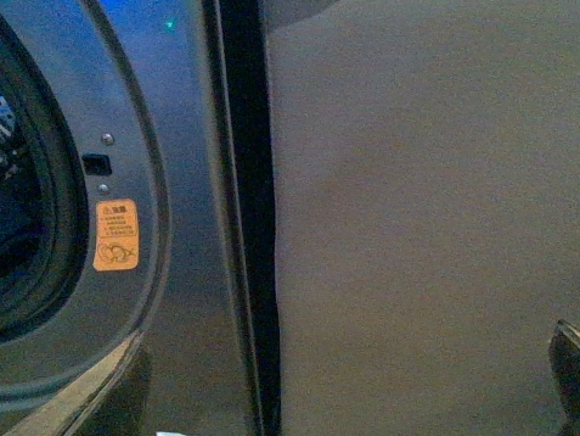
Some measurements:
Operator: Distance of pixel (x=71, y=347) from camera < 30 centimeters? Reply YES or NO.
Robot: NO
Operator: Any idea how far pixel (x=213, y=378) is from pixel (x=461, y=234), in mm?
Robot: Estimated: 247 millimeters.
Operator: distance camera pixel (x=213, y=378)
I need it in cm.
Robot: Estimated at 43 centimeters.
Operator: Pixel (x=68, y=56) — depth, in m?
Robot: It's about 0.30 meters away.
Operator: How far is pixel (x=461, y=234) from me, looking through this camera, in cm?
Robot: Close to 35 centimeters.
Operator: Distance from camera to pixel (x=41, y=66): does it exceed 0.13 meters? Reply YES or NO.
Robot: YES
